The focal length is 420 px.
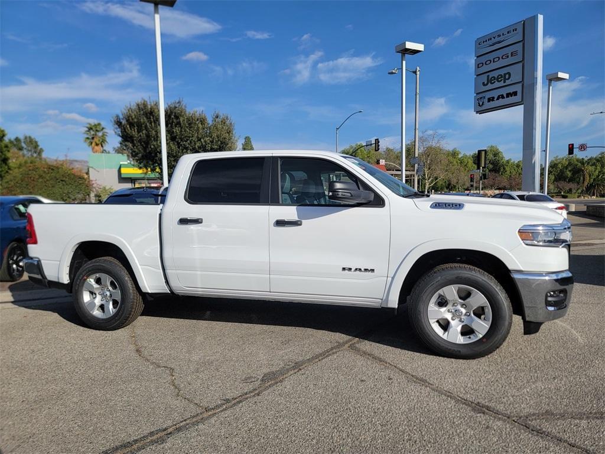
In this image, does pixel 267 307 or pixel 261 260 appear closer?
pixel 261 260

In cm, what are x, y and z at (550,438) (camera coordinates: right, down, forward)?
(152, 130, 258)

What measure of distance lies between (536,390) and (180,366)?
292 cm

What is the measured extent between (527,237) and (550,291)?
1.60 feet

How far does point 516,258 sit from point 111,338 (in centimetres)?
411

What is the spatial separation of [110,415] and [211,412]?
28.3 inches

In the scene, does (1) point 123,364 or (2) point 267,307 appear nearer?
(1) point 123,364

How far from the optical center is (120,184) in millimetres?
54656

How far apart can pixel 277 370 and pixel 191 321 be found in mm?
1847

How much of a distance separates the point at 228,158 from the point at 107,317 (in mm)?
2264

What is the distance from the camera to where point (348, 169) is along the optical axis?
4176 mm

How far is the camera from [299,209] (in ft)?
13.6

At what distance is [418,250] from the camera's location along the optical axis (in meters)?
3.83

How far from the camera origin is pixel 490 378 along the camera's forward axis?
341 centimetres

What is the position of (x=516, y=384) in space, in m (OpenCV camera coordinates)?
(1.68, 1.23, 3.29)

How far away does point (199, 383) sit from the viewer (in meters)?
3.42

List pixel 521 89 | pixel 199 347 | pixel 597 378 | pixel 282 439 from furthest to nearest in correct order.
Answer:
pixel 521 89 > pixel 199 347 > pixel 597 378 > pixel 282 439

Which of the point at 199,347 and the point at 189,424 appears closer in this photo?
the point at 189,424

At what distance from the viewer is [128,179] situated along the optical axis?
5538 cm

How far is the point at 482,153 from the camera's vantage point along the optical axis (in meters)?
17.2

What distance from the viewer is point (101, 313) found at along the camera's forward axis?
4.81 meters

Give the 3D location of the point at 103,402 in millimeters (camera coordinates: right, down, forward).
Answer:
(-1495, 1318, 3154)

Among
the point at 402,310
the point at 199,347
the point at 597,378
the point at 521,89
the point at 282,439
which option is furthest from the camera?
the point at 521,89
